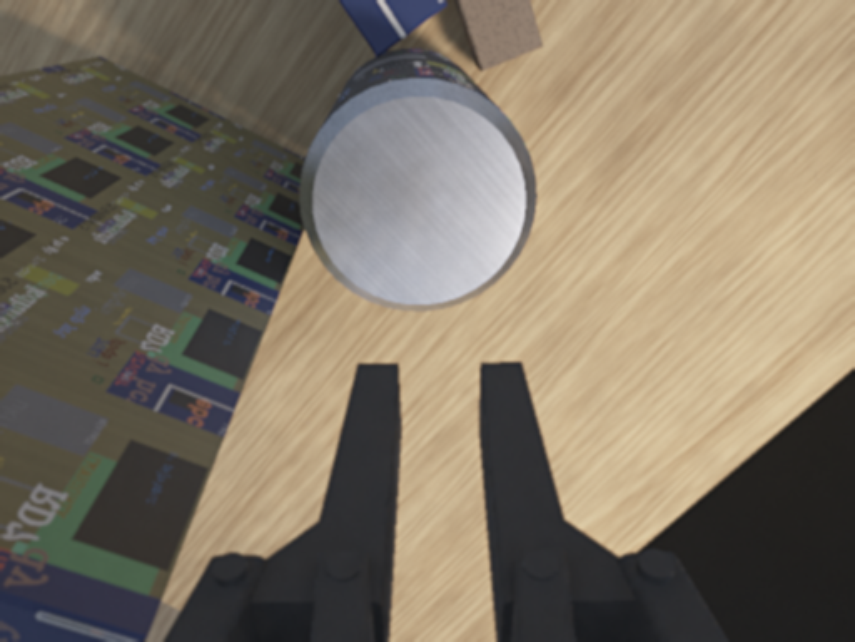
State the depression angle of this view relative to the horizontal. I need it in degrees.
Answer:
65°
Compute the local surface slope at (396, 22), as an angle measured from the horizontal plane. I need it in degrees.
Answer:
0°
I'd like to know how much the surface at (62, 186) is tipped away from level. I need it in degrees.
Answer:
90°
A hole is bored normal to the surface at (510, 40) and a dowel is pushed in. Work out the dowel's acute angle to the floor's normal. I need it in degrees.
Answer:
0°
